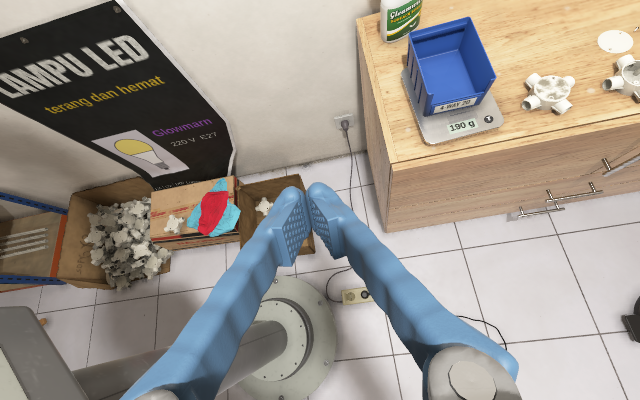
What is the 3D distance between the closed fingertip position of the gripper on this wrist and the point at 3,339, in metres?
0.47

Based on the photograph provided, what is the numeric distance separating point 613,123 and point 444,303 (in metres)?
0.91

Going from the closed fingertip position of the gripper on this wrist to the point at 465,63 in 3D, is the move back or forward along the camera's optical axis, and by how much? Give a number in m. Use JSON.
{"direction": "forward", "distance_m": 0.466}

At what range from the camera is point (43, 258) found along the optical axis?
5.342 ft

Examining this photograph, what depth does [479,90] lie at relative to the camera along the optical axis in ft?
1.98

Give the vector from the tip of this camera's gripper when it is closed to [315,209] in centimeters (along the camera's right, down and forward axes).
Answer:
(0.5, 0.1, -2.1)

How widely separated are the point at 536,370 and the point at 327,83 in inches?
54.17

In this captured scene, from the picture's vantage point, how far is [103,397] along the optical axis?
41.3cm

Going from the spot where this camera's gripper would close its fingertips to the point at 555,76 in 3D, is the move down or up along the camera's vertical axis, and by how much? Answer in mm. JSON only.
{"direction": "up", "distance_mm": 264}

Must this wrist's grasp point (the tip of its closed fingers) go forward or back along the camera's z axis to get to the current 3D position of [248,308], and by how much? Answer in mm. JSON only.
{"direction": "back", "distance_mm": 66}

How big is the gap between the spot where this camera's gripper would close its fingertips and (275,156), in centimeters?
134.2

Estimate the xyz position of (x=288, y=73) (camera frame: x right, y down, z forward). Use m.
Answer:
(-0.108, -0.435, 0.959)

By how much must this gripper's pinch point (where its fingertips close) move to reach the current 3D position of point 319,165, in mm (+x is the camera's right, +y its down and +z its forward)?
(5, -198, 1389)

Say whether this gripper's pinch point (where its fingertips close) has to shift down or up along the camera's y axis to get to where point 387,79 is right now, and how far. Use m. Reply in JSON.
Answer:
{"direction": "up", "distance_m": 0.309}

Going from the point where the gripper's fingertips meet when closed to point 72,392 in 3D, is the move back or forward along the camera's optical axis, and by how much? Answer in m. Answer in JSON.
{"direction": "forward", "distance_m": 0.180}

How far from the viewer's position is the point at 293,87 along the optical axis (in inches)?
40.32

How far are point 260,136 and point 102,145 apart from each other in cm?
66.5

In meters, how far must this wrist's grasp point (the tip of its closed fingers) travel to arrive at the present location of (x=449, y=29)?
0.64

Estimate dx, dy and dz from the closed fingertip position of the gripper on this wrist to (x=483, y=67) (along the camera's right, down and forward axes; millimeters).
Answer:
(342, -275, 394)

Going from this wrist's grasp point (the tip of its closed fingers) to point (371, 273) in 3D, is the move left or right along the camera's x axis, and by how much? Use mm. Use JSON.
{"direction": "right", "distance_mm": 27}
